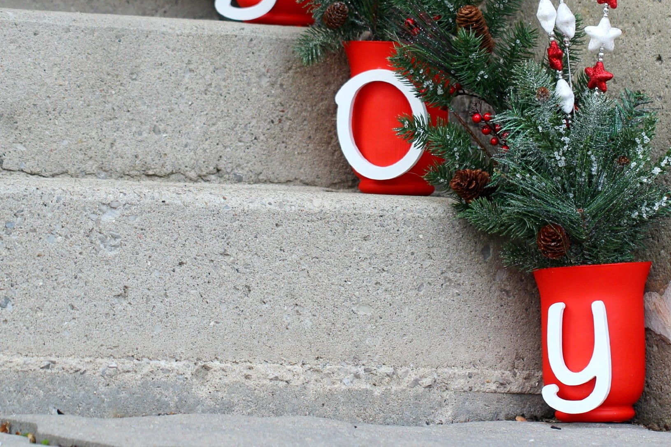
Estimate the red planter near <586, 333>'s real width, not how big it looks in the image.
0.12 m

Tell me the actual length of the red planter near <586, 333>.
0.18 m

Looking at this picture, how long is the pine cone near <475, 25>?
0.06 m

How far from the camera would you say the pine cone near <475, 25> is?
1.63 m

